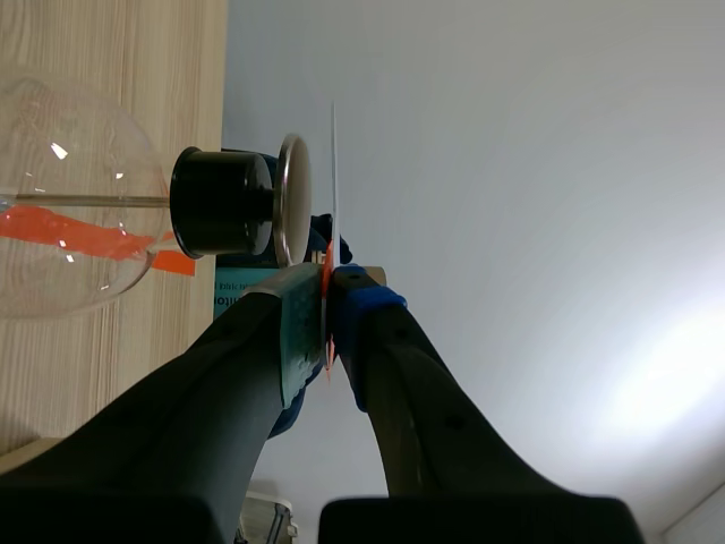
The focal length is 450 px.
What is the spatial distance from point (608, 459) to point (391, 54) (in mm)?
1819

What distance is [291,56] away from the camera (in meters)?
0.91

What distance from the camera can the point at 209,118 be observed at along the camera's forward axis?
19.13 inches

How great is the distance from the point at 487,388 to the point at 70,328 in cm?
145.2

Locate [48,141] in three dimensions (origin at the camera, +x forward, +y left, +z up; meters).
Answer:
(0.143, 0.105, 0.042)

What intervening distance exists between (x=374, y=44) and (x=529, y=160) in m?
0.43

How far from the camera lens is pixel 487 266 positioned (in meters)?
1.21

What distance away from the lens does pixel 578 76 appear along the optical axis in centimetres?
91.9

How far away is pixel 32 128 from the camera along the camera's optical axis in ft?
0.47

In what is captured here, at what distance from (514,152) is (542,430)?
117.2 cm

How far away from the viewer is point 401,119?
97.7cm

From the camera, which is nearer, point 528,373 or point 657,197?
point 657,197

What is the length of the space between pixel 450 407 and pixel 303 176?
0.361 feet

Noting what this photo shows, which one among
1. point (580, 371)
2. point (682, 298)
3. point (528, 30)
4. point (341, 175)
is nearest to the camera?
point (528, 30)

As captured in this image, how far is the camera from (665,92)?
0.93 metres

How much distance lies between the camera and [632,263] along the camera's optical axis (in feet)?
3.90

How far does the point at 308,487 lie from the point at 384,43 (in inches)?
75.89

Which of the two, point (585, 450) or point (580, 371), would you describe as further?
point (585, 450)

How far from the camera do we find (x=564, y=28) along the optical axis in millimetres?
868

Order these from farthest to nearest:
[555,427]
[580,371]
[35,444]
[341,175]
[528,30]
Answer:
[555,427]
[580,371]
[341,175]
[528,30]
[35,444]

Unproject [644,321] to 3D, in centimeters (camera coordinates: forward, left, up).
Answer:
(132.0, -82.6, -15.6)

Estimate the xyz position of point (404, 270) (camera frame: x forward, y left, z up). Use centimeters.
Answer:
(122.1, -9.8, -0.2)
